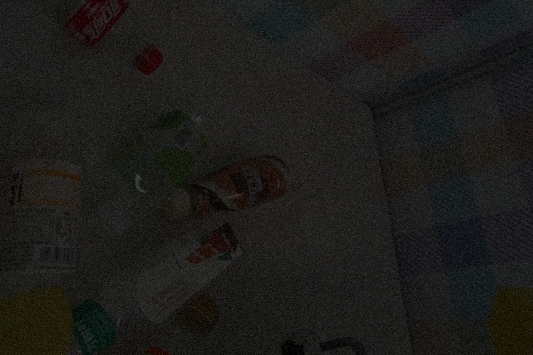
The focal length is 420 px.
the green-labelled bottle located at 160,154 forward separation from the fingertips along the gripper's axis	11.1 inches
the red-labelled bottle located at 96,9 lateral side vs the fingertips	left
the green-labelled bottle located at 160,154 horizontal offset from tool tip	left by 4.3 inches
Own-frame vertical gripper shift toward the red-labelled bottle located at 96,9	up
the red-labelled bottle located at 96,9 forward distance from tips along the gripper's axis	13.3 inches
